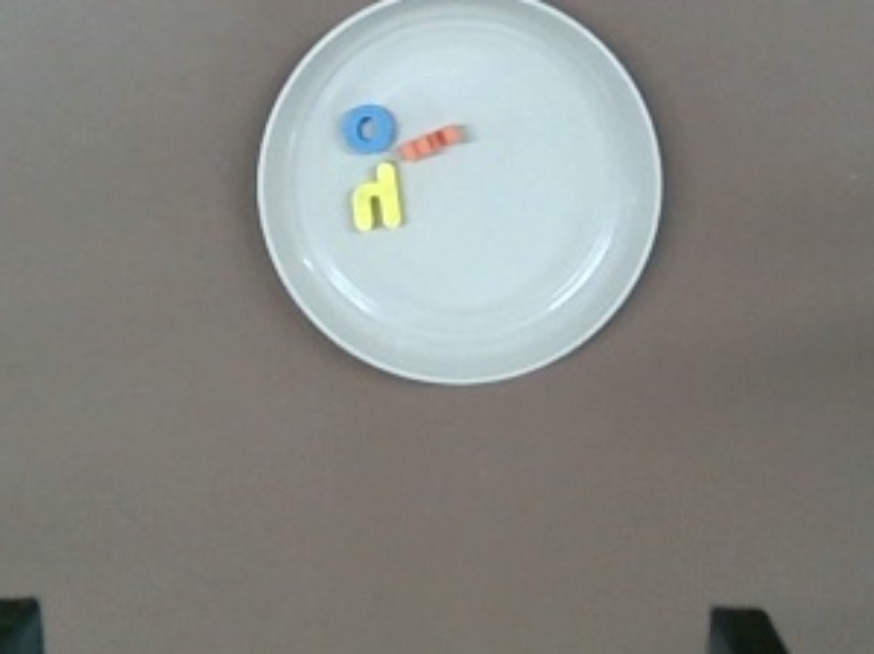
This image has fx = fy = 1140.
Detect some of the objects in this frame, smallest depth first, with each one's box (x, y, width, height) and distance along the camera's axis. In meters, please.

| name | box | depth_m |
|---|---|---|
| blue letter o | [339, 105, 59, 50] | 0.567 |
| yellow letter | [351, 161, 52, 70] | 0.571 |

